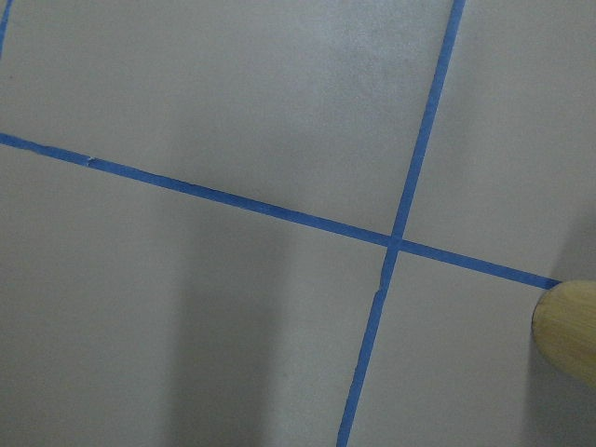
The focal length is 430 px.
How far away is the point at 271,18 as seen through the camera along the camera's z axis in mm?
389

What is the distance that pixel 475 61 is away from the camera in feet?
1.248

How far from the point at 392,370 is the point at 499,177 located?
0.635 feet

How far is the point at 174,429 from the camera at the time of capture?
1.258 ft

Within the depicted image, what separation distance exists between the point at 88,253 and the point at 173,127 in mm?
138

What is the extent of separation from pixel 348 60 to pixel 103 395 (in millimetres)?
373

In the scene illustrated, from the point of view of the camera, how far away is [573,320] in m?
0.323

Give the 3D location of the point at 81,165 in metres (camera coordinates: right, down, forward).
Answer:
(-0.198, -0.052, 0.392)

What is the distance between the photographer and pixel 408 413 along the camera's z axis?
1.234 feet

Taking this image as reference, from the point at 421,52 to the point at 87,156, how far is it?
12.41 inches

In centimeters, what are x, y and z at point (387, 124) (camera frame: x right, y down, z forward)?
(7.9, -8.7, 38.2)

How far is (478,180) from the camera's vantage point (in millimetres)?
378

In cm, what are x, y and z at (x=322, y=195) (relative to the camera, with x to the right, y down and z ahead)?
(2.1, -2.4, 38.3)

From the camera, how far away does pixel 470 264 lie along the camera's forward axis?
1.237ft

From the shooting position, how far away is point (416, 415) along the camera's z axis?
14.80 inches

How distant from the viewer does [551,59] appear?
378 mm

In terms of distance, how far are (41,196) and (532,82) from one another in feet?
1.482

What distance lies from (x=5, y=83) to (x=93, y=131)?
0.317ft
